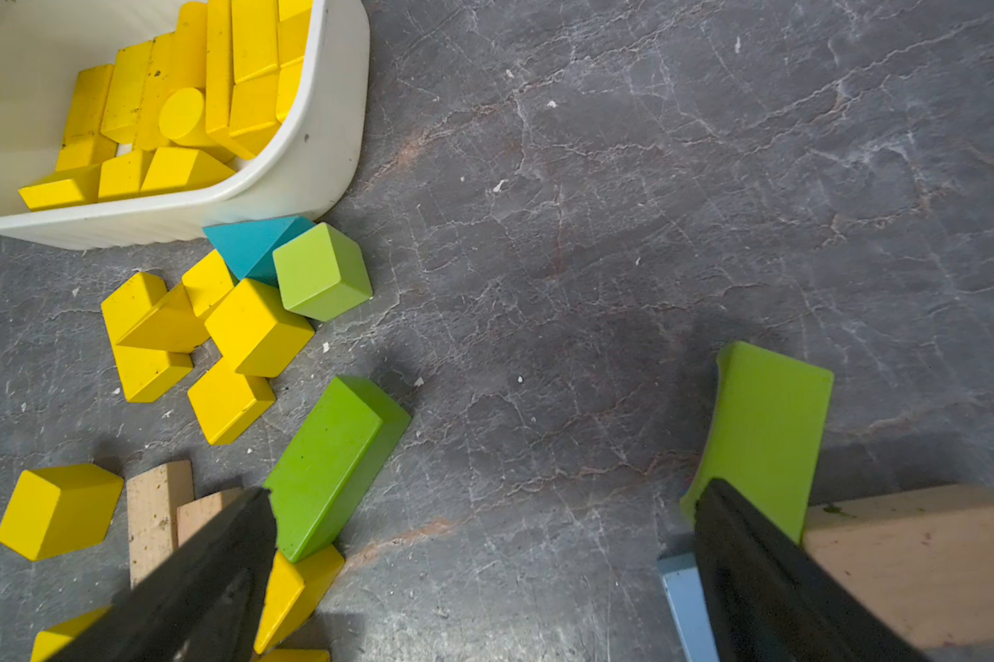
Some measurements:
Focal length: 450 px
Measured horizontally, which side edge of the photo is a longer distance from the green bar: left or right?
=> right
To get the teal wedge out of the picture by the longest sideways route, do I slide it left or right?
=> right
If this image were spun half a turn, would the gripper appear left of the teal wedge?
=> yes
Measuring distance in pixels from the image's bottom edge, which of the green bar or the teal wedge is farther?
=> the teal wedge
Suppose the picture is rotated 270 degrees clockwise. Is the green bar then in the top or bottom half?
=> bottom
